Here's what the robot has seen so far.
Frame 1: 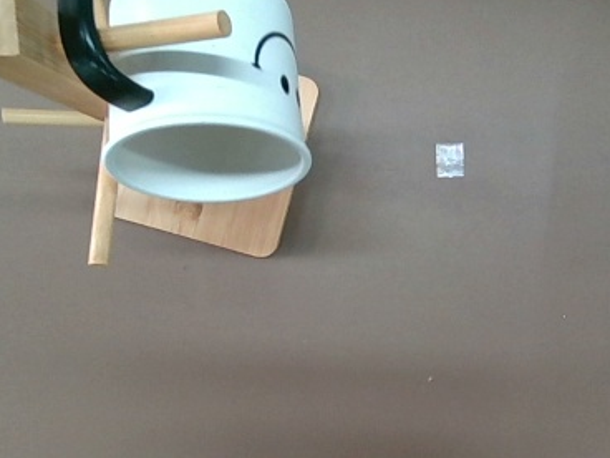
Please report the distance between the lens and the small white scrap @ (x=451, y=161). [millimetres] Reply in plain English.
Somewhere near 564 mm.
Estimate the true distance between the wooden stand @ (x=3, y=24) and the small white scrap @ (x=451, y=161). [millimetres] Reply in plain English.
roughly 393 mm
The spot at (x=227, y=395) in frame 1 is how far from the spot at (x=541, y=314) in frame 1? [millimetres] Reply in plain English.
Close to 291 mm.
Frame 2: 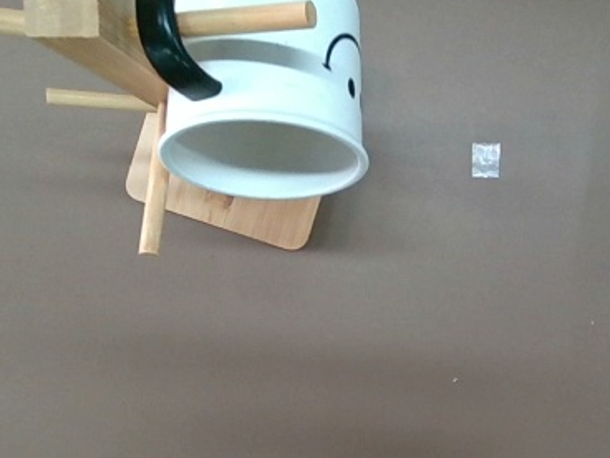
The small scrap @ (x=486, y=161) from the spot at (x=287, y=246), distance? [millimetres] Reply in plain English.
Roughly 189 mm in a straight line.
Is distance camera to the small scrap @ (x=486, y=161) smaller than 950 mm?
Yes.
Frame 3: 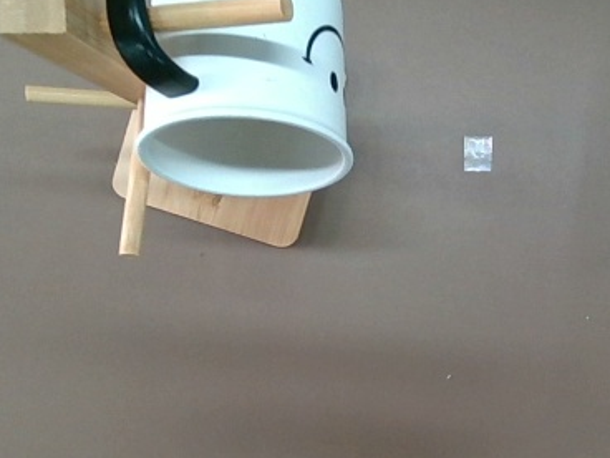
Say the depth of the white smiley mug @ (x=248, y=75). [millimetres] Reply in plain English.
Roughly 264 mm from the viewpoint.
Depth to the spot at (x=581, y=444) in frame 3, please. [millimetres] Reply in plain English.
Roughly 538 mm from the viewpoint.
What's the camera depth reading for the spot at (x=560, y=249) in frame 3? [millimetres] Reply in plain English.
Somewhere near 539 mm.
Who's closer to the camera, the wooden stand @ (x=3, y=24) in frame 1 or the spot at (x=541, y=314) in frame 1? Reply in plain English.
Going with the wooden stand @ (x=3, y=24) in frame 1.
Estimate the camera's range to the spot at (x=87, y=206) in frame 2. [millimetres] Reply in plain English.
588 mm, roughly.
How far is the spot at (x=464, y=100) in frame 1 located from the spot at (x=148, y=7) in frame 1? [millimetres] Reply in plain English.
About 340 mm apart.
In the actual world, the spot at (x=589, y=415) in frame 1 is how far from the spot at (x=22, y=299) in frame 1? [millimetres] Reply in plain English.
Looks like 520 mm.
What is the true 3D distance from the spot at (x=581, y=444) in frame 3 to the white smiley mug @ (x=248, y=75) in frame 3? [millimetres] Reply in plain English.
approx 460 mm
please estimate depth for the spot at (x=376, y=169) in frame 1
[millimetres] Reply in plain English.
The spot at (x=376, y=169) in frame 1 sits about 570 mm away.
